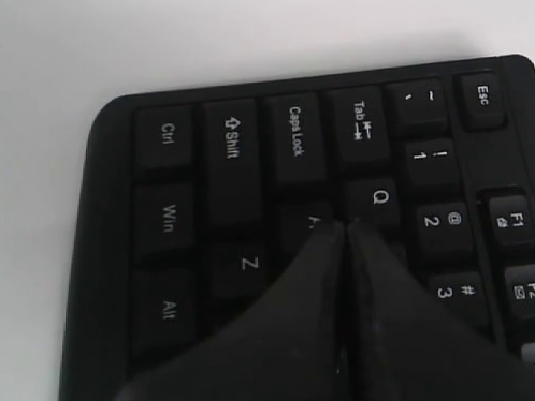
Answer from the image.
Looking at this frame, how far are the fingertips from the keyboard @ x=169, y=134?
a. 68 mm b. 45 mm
a. 68 mm
